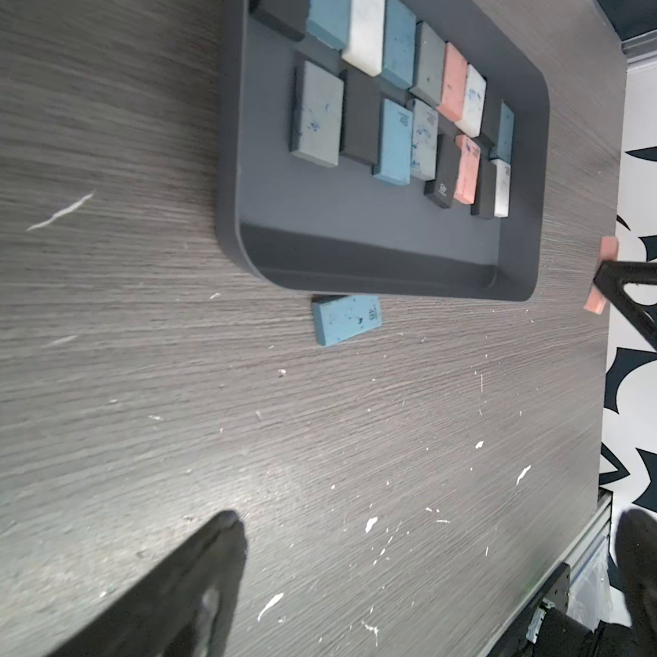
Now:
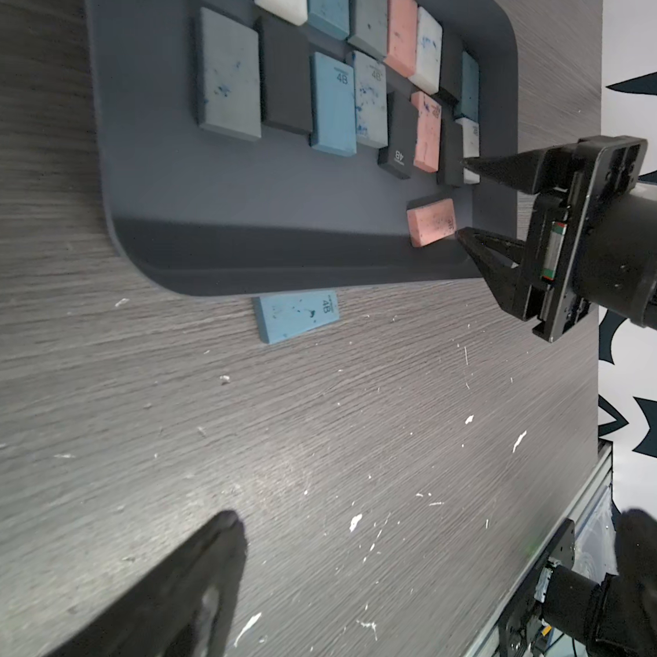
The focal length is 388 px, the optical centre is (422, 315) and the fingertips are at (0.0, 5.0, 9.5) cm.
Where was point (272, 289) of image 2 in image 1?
[335, 291]
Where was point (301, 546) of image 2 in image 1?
[324, 537]
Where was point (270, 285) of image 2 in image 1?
[334, 287]
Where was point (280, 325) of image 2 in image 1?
[334, 330]
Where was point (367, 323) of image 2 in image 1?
[400, 340]
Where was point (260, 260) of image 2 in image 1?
[329, 266]
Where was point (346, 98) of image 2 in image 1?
[405, 137]
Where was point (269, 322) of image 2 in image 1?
[326, 326]
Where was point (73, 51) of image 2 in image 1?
[212, 97]
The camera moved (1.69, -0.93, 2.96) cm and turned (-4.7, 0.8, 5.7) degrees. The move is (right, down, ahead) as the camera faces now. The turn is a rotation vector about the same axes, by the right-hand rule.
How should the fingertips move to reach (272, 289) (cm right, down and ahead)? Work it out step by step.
Match in image 1: (335, 291)
Lens distortion: small
With the camera's turn undone = (335, 291) rotated by (4.7, -0.8, -5.7) degrees = (325, 268)
Disparity in x = 325 - 272 = 53 px
Pixels from centre = 325 - 422 = -97 px
Depth = (focal length * move right - pixels from centre * move ahead) / disparity = (388 * 1.69 - (-97) * 2.96) / 53 = (655.72 - (-287.12)) / 53 = 942.84 / 53 = 17.8 cm
Right of the camera = (x - centre x) * depth / focal length = (272 - 422) * 17.8 / 388 = -6.9 cm
Down from the camera = (y - centre y) * depth / focal length = (289 - 315) * 17.8 / 388 = -1.2 cm
From the fingertips = (right, down, depth) - fingertips = (-6.9, -1.2, 17.8) - (0.0, 5.0, 9.5) = (-6.9, -6.2, 8.3) cm
If I closed now, would that point be between the fingertips? no
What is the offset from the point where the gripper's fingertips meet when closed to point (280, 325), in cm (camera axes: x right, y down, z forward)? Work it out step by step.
Match in image 1: (334, 330)
Lens distortion: small
With the camera's turn undone = (334, 330) rotated by (4.7, -0.8, -5.7) degrees = (329, 307)
Disparity in x = 329 - 280 = 49 px
Pixels from centre = 329 - 422 = -93 px
Depth = (focal length * move right - pixels from centre * move ahead) / disparity = (388 * 1.69 - (-93) * 2.96) / 49 = (655.72 - (-275.28)) / 49 = 931 / 49 = 19.0 cm
Right of the camera = (x - centre x) * depth / focal length = (280 - 422) * 19.0 / 388 = -7.0 cm
Down from the camera = (y - centre y) * depth / focal length = (325 - 315) * 19.0 / 388 = 0.5 cm
From the fingertips = (right, down, depth) - fingertips = (-7.0, 0.5, 19.0) - (0.0, 5.0, 9.5) = (-7.0, -4.5, 9.5) cm
If I closed now, would that point be between the fingertips? no
